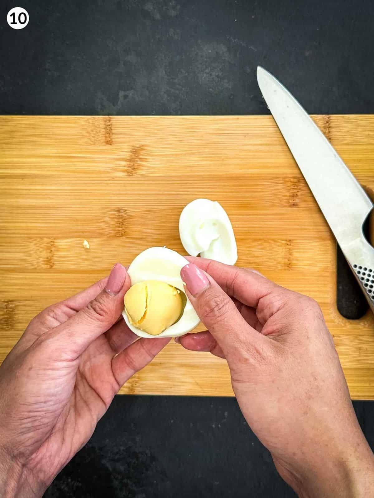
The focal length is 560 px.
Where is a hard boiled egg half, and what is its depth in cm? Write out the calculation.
Location: (158, 296)
Edge pixels: (154, 247), (163, 336)
Size in the image = sqrt((163 - 154)^2 + (336 - 247)^2) = 89 px
True size: about 5.4 cm
Depth = focal length * true size / size in the image = 560 * 5.4 / 89 = 34.0 cm
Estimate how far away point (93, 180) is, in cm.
43.7
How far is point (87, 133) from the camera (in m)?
0.436
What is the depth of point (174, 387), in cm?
42.7
